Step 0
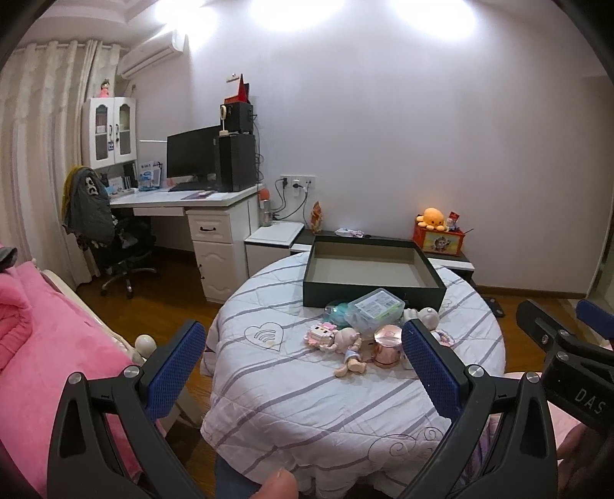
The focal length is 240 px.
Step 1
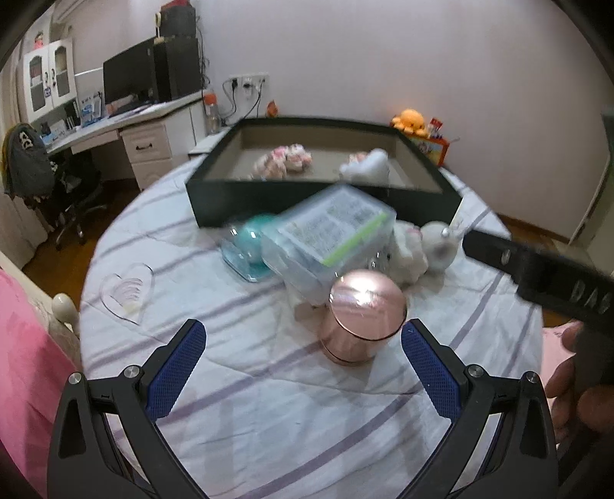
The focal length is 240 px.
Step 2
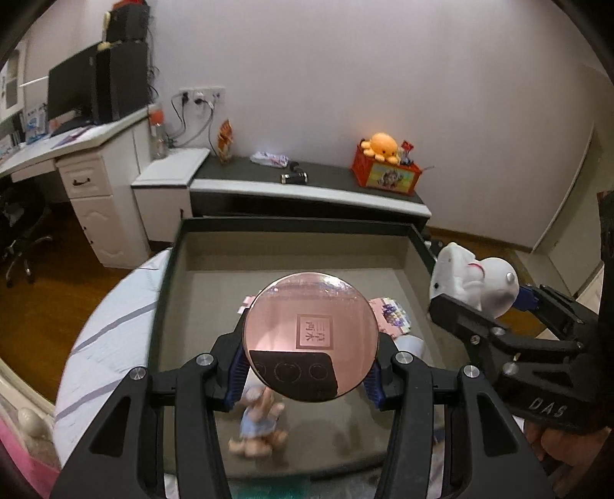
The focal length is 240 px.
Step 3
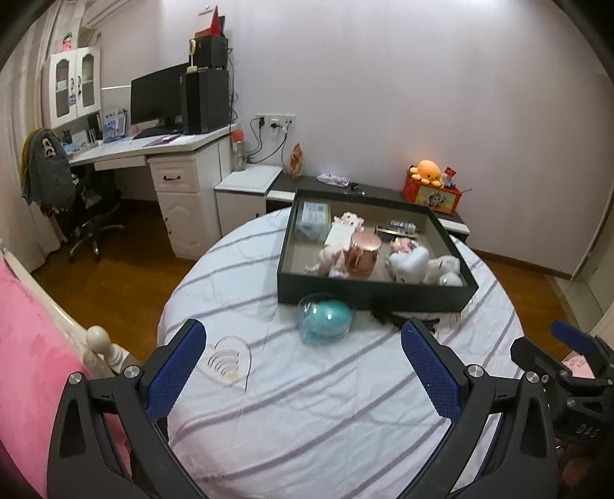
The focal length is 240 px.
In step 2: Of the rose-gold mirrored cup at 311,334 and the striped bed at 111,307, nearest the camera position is the rose-gold mirrored cup.
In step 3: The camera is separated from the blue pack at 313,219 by 0.40 m.
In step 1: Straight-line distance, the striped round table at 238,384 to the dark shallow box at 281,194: 0.16 m.
